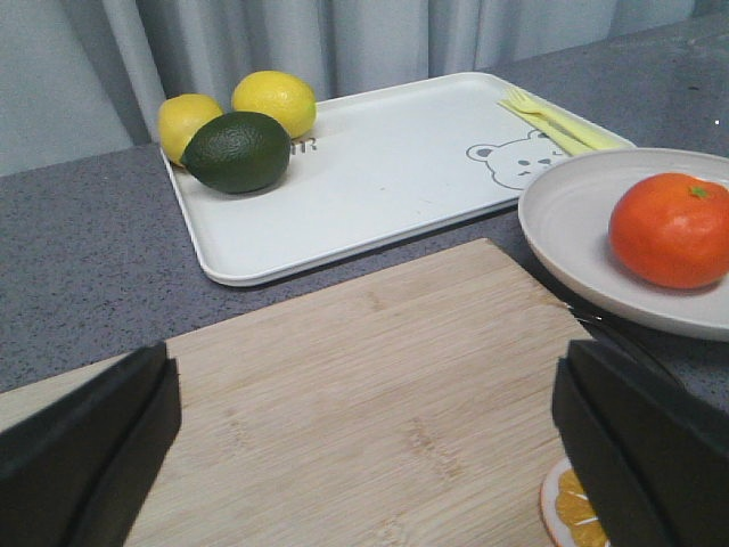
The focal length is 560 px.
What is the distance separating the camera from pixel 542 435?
0.837 feet

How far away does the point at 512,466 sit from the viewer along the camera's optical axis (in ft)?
0.800

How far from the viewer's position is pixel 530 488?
0.772 feet

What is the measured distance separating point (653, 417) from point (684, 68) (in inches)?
28.81

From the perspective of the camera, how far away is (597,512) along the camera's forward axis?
0.089 metres

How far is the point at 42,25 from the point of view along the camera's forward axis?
0.481 meters

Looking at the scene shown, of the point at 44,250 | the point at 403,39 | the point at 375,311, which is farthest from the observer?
the point at 403,39

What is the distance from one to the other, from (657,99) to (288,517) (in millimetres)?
575

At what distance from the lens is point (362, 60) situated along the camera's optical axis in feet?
2.151

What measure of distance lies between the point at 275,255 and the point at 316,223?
1.85 inches

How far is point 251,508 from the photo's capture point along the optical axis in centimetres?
23.3

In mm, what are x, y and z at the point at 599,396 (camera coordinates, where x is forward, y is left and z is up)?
(88, -37, -23)

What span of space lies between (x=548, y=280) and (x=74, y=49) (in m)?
0.452

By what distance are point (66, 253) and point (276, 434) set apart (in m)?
0.254

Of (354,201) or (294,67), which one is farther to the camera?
(294,67)

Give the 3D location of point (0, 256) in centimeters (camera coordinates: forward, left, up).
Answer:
(42.1, 27.2, -0.7)

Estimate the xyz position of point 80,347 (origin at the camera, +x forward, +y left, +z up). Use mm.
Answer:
(338, 171, -59)

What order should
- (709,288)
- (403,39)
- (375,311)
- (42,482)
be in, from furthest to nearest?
1. (403,39)
2. (709,288)
3. (375,311)
4. (42,482)

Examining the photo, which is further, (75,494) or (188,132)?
(188,132)

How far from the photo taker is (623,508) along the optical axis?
0.266 ft

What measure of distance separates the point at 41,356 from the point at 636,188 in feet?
1.259

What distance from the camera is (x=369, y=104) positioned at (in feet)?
2.043
